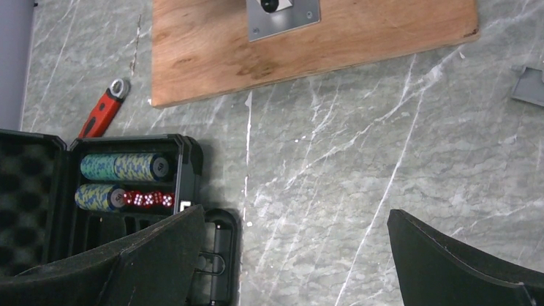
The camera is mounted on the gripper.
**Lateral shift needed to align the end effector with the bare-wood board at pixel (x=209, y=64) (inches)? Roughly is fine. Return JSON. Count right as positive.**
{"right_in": -5}

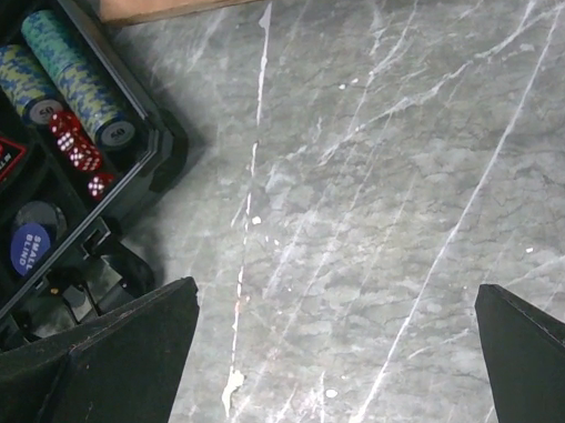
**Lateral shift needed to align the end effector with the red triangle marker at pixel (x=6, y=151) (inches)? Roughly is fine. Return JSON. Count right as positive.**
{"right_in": -13}

